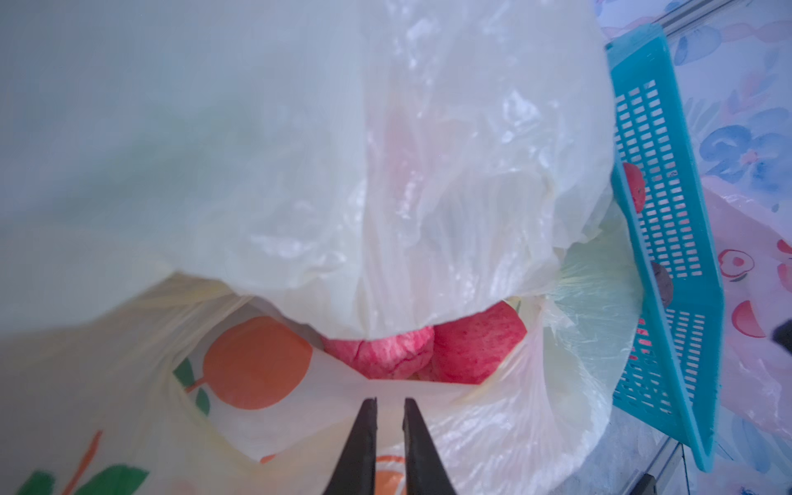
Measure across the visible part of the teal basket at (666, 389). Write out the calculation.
Real span ≈ 37.0 cm
Edge pixels: (663, 33), (670, 436)
Span in the image = sqrt((670 - 663)^2 + (436 - 33)^2) = 403 px
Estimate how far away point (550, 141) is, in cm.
8.6
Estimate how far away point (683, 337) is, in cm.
35.5
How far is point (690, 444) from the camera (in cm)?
23.5
